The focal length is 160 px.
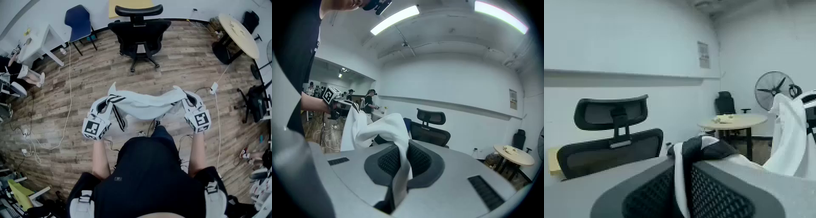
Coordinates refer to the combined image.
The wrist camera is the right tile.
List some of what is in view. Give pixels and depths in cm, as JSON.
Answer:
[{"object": "chair", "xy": [612, 142], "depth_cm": 66.7}]

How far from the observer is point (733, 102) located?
3628 mm

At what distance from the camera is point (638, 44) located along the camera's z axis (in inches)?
77.29

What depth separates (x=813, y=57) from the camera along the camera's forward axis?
2395 millimetres

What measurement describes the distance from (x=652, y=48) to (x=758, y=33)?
7.869ft

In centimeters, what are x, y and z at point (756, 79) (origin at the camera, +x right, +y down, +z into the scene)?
(168.4, -60.6, 319.7)

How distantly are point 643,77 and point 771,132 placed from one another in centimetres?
287.1

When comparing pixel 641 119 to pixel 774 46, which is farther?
pixel 774 46

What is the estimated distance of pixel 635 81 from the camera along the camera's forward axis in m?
2.122

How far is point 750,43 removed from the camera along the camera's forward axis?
310.5 centimetres

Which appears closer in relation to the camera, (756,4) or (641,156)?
(641,156)

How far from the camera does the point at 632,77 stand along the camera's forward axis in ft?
6.826

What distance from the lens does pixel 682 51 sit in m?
2.654

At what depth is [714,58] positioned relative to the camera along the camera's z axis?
11.406 ft

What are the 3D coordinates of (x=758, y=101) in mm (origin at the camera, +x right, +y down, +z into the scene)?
(1576, -117, 3023)

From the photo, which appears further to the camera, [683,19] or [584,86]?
[683,19]

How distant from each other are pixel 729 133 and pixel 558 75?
9.970 feet

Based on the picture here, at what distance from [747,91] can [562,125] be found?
3386mm
